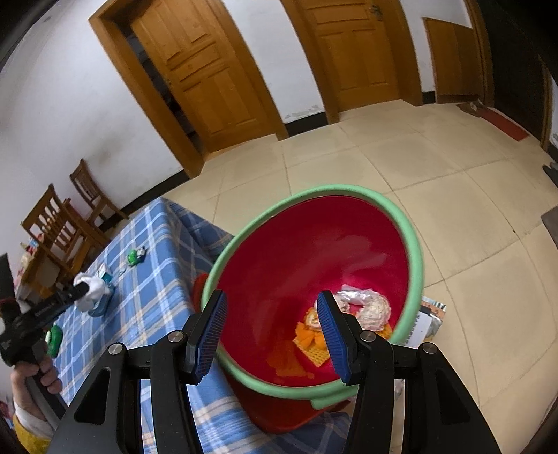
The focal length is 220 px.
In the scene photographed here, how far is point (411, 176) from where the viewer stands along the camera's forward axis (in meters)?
0.914

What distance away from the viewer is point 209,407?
0.127 metres

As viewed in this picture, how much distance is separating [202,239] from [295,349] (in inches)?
13.86

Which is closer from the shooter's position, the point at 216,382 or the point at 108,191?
the point at 216,382

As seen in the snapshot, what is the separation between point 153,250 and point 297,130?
163.8cm

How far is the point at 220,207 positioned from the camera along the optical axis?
1364 millimetres

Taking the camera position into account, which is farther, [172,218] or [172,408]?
[172,218]

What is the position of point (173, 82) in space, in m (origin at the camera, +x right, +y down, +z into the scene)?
(-0.957, -1.485, 1.475)

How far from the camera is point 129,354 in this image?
0.203 feet

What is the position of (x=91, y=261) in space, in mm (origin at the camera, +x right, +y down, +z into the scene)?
(-1742, 208, 1502)

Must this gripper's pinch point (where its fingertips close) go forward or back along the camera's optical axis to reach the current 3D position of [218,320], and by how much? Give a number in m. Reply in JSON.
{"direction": "back", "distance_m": 0.031}

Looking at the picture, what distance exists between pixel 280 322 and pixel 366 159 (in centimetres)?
110.8

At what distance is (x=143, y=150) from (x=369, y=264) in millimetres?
2048

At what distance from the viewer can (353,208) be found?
252mm

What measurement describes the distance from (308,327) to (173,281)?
25.6 centimetres

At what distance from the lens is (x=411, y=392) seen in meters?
0.050

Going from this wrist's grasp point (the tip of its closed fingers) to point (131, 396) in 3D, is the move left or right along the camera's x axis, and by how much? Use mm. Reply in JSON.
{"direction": "left", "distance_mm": 52}

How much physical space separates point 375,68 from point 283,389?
2226 millimetres

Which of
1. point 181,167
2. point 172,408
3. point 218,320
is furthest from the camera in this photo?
point 181,167

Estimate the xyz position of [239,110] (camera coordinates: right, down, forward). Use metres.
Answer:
(-0.315, -1.160, 1.691)

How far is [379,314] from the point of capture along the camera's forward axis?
0.316m

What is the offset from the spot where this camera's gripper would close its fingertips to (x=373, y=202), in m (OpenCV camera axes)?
(0.104, -0.075, 0.080)

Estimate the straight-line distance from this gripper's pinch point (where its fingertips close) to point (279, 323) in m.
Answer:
0.274

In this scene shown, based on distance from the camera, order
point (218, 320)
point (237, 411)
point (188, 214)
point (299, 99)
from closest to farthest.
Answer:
point (218, 320), point (237, 411), point (188, 214), point (299, 99)

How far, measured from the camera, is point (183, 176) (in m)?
1.876

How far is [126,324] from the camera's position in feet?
0.737

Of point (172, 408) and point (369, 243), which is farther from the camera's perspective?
point (369, 243)
